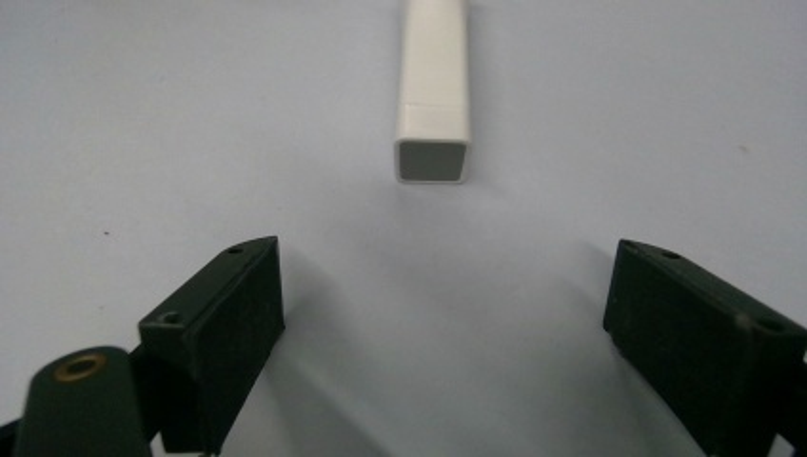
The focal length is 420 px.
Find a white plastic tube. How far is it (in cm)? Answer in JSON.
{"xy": [433, 141], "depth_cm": 10.3}
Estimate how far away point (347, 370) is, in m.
0.097
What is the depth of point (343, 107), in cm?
13.6
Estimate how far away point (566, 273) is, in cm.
10.8
